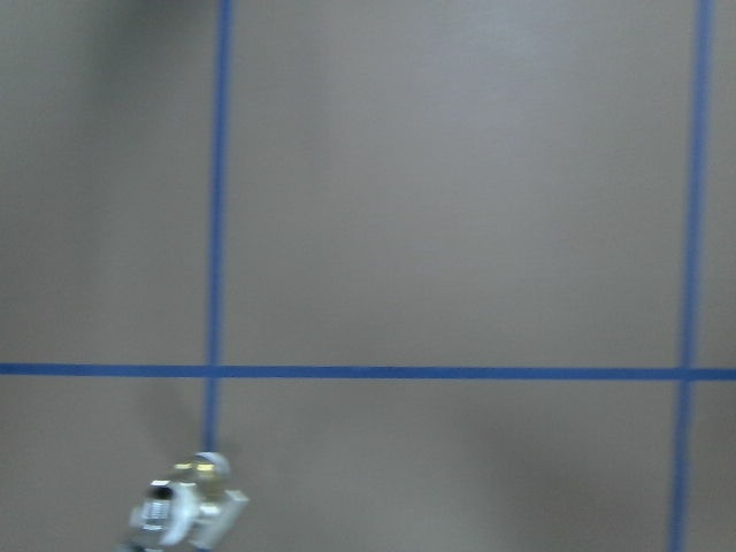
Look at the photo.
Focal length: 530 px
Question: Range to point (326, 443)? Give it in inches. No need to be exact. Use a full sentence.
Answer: The camera sees point (326, 443) at a depth of 17 in.

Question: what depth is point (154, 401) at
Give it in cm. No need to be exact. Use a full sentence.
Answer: Measured from the camera, point (154, 401) is 45 cm away.

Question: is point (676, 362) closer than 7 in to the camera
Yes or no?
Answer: no

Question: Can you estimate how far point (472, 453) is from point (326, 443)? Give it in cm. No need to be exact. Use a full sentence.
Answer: Point (326, 443) and point (472, 453) are 12 cm apart.

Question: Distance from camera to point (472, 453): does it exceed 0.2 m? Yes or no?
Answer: yes

